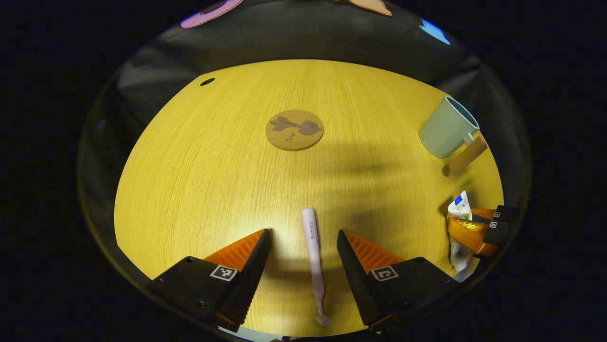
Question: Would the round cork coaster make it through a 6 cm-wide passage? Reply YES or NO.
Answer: NO.

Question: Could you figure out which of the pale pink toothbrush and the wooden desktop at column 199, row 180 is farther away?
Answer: The wooden desktop.

